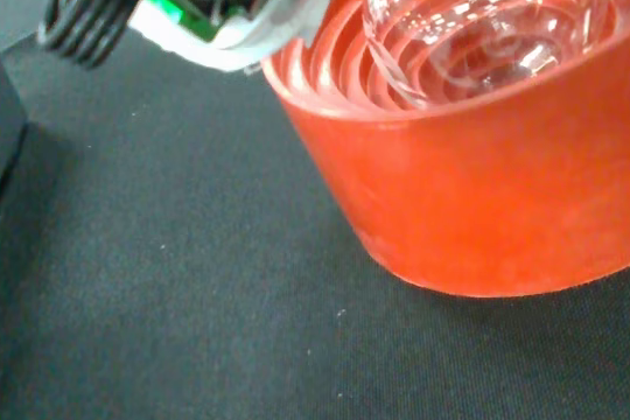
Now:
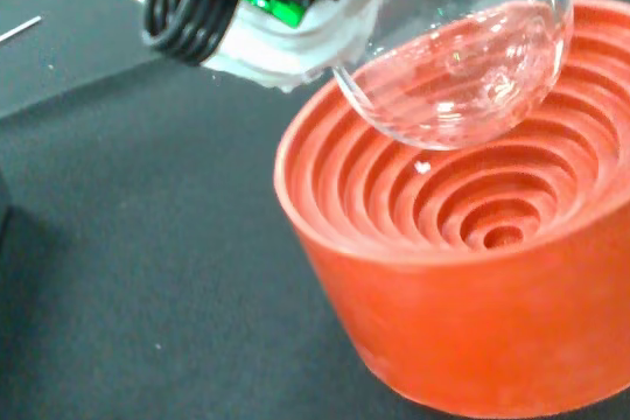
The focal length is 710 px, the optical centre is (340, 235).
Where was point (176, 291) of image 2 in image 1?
[182, 193]
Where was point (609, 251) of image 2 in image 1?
[616, 92]
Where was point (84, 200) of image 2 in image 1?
[96, 113]
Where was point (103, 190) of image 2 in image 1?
[114, 102]
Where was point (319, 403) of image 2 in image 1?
[318, 292]
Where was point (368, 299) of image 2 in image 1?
[356, 168]
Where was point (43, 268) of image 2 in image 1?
[55, 180]
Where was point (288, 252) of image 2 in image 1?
[294, 149]
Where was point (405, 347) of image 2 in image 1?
[399, 221]
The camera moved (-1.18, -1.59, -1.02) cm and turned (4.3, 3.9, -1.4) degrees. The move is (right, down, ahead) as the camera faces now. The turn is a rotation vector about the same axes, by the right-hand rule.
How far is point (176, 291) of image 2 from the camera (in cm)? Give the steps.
In image 1: (182, 193)
Lens distortion: small
Without the rotation = (182, 193) rotated by (-4.3, -3.9, 1.4) degrees = (131, 242)
Shift in y = 242 − 291 = -49 px
Pixels from centre = 242 − 235 = 7 px
Depth = (focal length × move down − pixels from centre × move ahead) ÷ shift = (710 × (-1.59) − 7 × (-1.02)) ÷ (-49) = (-1128.9 − (-7.14)) ÷ (-49) = -1121.76 ÷ (-49) = 22.9 cm
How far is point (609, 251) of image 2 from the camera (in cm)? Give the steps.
In image 1: (616, 92)
Lens distortion: small
Without the rotation = (616, 92) rotated by (-4.3, -3.9, 1.4) degrees = (561, 155)
Shift in y = 155 − 251 = -96 px
Pixels from centre = 155 − 235 = -80 px
Depth = (focal length × move down − pixels from centre × move ahead) ÷ shift = (710 × (-1.59) − (-80) × (-1.02)) ÷ (-96) = (-1128.9 − 81.6) ÷ (-96) = -1210.5 ÷ (-96) = 12.6 cm
